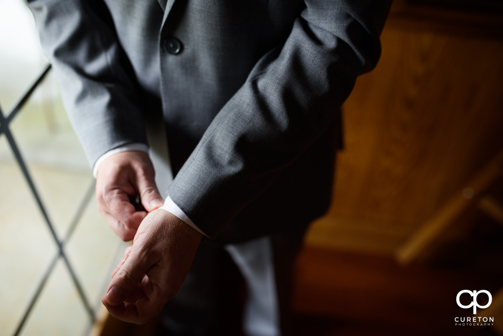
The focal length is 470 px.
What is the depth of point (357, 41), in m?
0.631
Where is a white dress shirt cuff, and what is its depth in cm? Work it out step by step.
Position in the image: (118, 150)
Edge pixels: (92, 166), (143, 143)
Size in the image = sqrt((143 - 92)**2 + (166 - 143)**2) = 56 px
Real size ~ 8.5 cm
Distance from the camera = focal length * real size / size in the image = 470 * 8.5 / 56 = 71.3 cm
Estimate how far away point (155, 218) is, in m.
0.615
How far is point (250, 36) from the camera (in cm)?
68.0
